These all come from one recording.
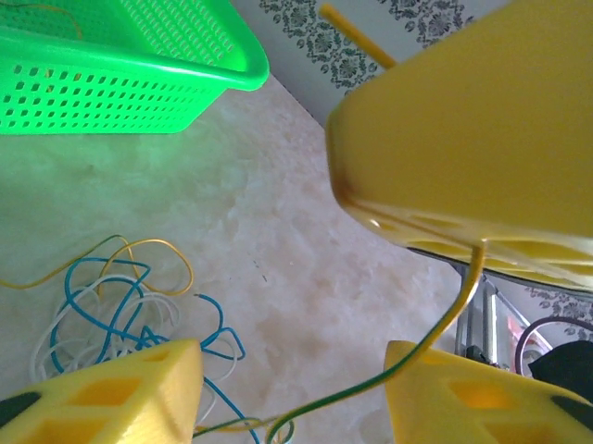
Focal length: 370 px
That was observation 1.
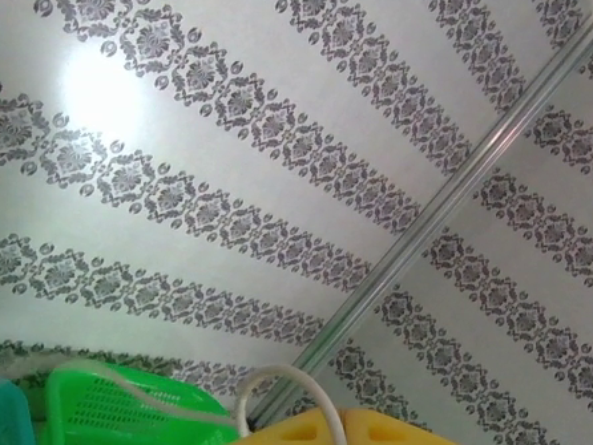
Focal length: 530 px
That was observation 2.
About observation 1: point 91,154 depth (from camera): 26.6cm
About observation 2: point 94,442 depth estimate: 68.6cm
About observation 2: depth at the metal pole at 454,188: 89.3cm
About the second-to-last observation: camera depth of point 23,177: 22.3cm
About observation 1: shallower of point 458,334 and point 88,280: point 88,280
